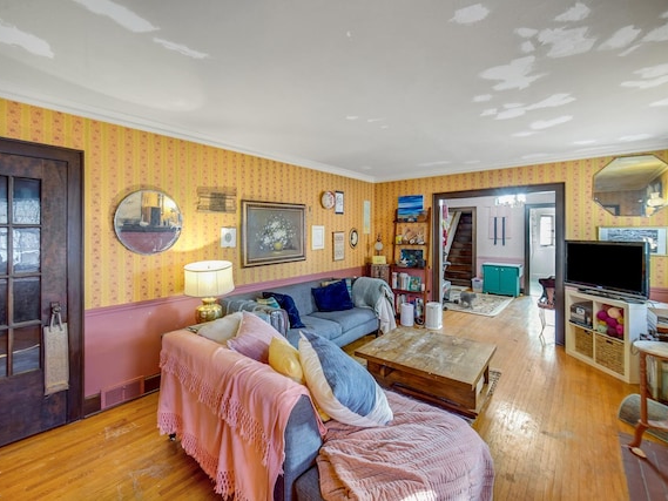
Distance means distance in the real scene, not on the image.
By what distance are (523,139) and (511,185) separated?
1304mm

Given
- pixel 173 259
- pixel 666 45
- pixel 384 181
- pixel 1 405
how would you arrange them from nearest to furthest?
1. pixel 666 45
2. pixel 1 405
3. pixel 173 259
4. pixel 384 181

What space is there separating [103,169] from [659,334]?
5183mm

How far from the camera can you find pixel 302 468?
1379 millimetres

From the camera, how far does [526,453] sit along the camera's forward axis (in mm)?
2207

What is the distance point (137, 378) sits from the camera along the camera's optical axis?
2790mm

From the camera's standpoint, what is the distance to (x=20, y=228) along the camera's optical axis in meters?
2.19

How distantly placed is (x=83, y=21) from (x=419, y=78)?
1.88m

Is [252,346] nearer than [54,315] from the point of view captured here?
Yes

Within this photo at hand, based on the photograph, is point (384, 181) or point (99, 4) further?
point (384, 181)

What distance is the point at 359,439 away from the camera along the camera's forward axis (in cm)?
150

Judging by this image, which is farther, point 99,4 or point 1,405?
point 1,405

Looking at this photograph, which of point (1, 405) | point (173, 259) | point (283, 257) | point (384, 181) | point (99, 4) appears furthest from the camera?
point (384, 181)

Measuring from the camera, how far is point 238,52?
174 centimetres

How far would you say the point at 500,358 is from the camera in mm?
3857

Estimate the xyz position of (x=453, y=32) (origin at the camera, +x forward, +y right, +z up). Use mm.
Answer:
(1618, 604, 1107)

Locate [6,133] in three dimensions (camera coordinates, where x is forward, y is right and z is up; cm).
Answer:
(213, -234, 84)

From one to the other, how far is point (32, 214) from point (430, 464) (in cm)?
305

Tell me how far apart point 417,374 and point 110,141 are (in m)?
3.24

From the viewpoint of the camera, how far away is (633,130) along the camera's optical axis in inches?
130

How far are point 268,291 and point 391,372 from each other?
5.38 ft

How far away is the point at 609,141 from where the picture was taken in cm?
367

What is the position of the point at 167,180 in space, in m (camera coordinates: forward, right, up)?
(2.98, -1.63, 0.68)
